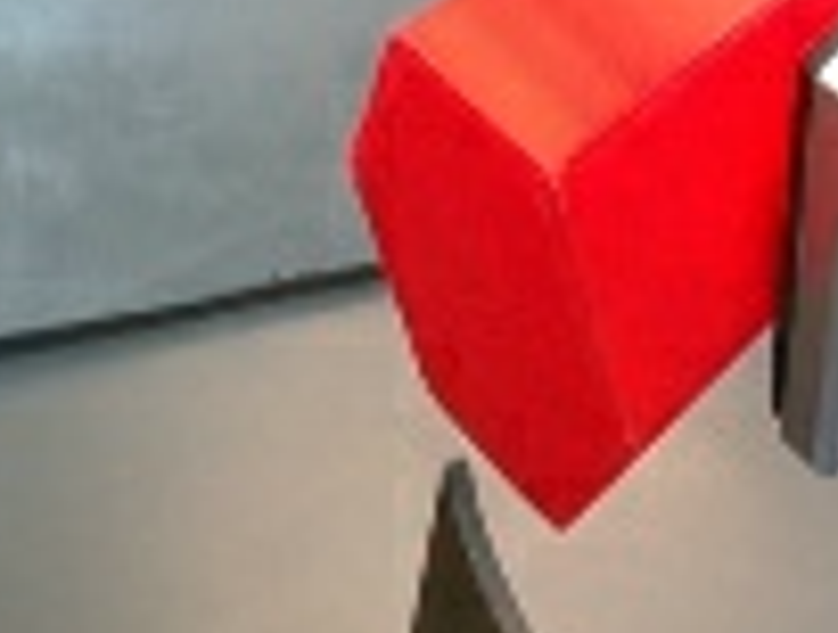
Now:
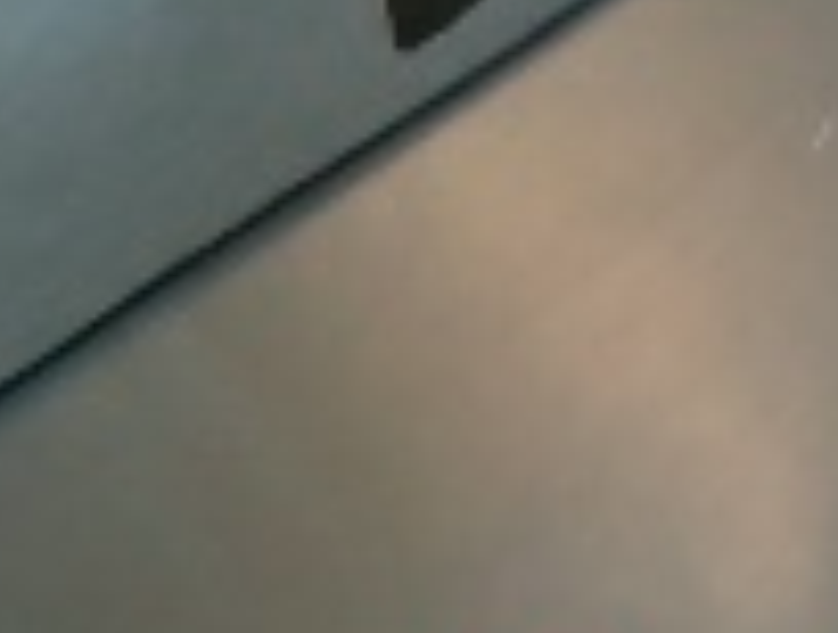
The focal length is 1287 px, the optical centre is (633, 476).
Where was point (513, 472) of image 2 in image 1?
[620, 500]
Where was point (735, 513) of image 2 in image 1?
[822, 578]
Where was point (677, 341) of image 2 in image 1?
[760, 449]
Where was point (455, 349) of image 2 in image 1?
hidden
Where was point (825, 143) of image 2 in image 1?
out of view
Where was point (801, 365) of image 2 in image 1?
out of view
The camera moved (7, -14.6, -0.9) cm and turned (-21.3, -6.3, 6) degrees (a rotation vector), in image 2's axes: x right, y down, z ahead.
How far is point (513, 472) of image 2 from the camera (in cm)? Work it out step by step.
In image 1: (620, 500)
Lens distortion: small
Corrected for the turn = (620, 500) rotated by (21.3, 6.3, -6) degrees = (743, -6)
Parallax in y = -6 - 472 = -478 px
Pixels from centre = -6 - 476 = -482 px
Depth = (focal length × move down - pixels from centre × move ahead) / parallax = (1287 × (-14.6) - (-482) × (-0.9)) / (-478) = (-18790.2 - 433.8) / (-478) = -19224 / (-478) = 40.2 cm
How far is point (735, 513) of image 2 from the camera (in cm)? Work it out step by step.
In image 1: (822, 578)
Lens distortion: small, but non-square pixels can throw off triangulation
Depth by eye ≈ 40.3 cm
